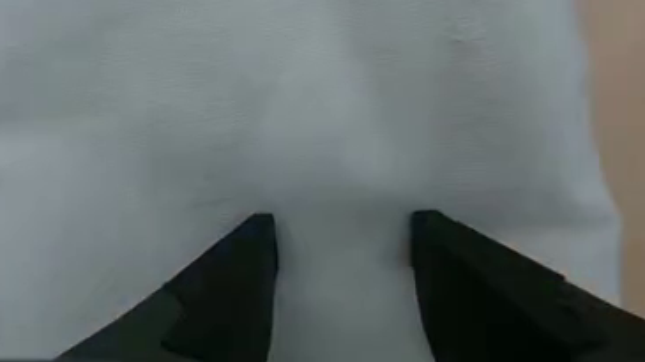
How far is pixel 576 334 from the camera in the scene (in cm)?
6.3

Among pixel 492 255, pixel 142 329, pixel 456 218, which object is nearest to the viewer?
pixel 142 329

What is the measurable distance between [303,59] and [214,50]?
0.016 metres

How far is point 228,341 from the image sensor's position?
0.065 m

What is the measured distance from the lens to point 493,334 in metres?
0.074

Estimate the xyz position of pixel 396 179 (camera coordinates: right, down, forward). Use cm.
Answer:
(1.3, 0.0, 10.4)

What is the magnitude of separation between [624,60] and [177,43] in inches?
3.10

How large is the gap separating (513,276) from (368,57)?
0.044 meters

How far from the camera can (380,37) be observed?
9.9 centimetres

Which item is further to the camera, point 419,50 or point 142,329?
point 419,50

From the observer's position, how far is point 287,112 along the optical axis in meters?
0.101

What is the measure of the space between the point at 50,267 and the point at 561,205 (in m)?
0.093

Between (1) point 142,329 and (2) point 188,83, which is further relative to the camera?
(2) point 188,83

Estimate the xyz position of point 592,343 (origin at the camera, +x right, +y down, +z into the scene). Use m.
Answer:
(0.028, 0.017, 0.062)

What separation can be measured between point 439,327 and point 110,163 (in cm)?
6.3

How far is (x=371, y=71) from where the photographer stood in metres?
0.100

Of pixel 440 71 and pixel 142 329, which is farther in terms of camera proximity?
pixel 440 71

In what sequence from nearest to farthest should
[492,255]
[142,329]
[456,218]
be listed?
[142,329] → [492,255] → [456,218]

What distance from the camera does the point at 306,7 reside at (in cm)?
9.8

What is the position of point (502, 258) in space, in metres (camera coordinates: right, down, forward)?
(0.025, 0.011, 0.083)

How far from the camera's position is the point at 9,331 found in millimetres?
106

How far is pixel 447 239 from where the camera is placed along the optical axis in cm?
9.1

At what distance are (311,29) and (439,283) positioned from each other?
1.87 inches
